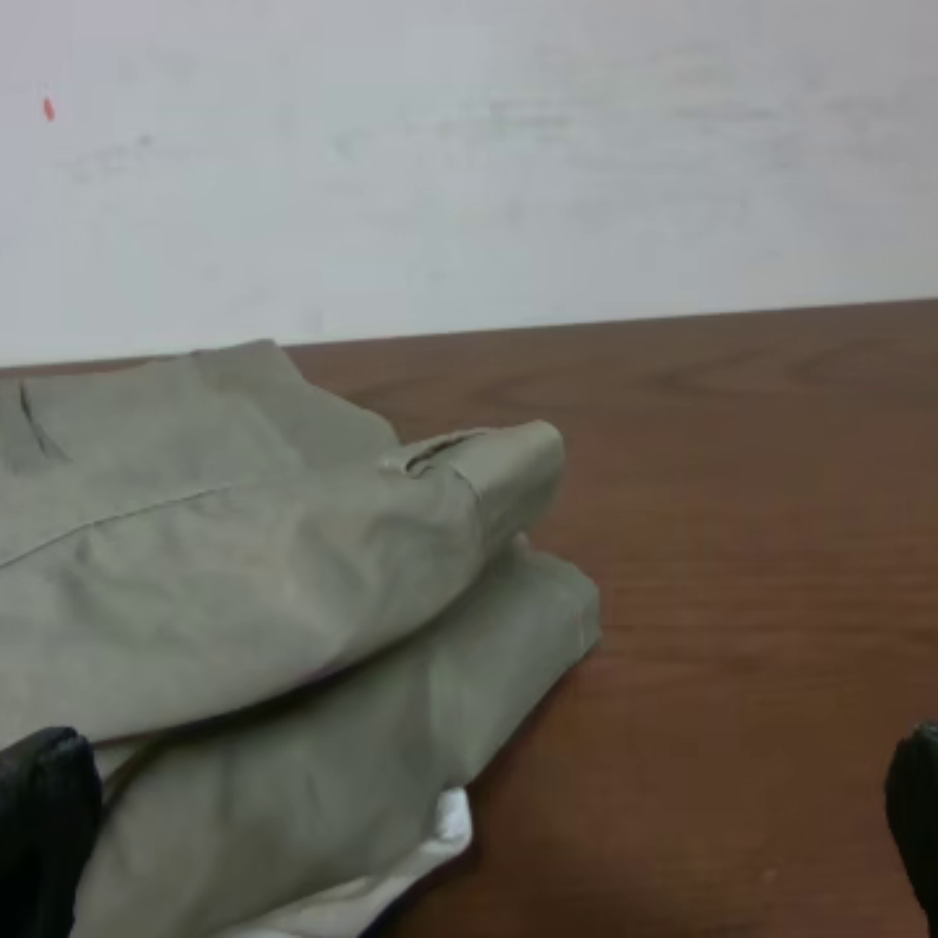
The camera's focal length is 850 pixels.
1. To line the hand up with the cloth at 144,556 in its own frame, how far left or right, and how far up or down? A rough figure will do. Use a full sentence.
The gripper should go 3 inches to the left and 1 inch down.
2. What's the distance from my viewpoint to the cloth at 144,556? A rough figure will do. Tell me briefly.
Its depth is about 7 inches.
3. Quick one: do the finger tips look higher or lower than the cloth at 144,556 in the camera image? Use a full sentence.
In the camera image, the finger tips appear lower than the cloth at 144,556.
